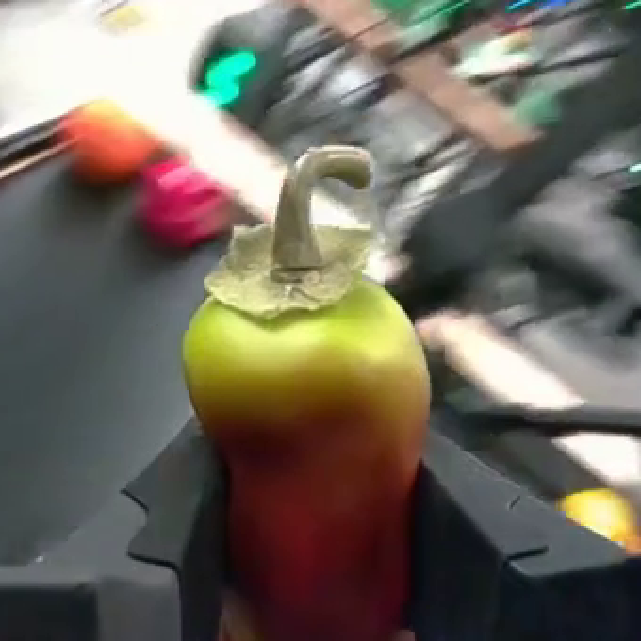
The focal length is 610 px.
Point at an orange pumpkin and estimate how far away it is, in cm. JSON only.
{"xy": [108, 136], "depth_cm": 56.0}
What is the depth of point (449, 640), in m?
0.077
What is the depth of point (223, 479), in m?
0.089
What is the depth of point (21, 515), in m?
0.357
